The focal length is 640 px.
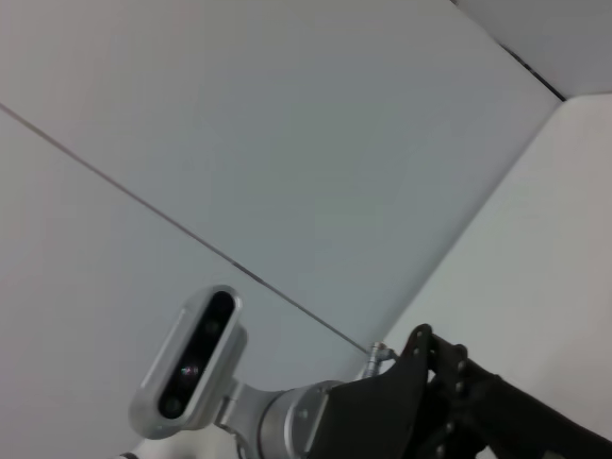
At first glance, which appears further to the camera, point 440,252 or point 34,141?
point 440,252

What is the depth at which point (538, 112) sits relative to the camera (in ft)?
2.69

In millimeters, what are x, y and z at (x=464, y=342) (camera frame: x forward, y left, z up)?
(666, -164, -117)

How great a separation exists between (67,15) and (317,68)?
27.1cm

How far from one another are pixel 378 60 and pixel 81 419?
534 mm

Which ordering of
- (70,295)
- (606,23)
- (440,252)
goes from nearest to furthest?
(606,23)
(70,295)
(440,252)

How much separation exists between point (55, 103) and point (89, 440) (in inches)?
14.72

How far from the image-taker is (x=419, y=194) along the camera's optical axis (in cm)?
79.9

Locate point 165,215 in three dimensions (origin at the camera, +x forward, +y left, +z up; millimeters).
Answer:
(728, 157, 16)

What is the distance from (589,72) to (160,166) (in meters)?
0.49

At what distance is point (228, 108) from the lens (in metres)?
0.73

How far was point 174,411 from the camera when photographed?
1.149ft

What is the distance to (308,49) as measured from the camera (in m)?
0.74

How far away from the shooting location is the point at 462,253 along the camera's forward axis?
0.79m

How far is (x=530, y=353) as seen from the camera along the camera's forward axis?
570 mm

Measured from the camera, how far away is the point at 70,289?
714mm

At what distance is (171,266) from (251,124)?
7.28 inches

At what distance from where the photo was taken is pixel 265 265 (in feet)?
2.50

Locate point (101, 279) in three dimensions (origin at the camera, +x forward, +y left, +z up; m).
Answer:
(0.720, 0.225, -0.056)

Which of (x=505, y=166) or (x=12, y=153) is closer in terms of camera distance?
(x=12, y=153)

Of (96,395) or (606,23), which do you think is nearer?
(606,23)

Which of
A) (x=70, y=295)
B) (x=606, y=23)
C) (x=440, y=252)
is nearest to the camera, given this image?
(x=606, y=23)

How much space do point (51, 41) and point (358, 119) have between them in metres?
0.34
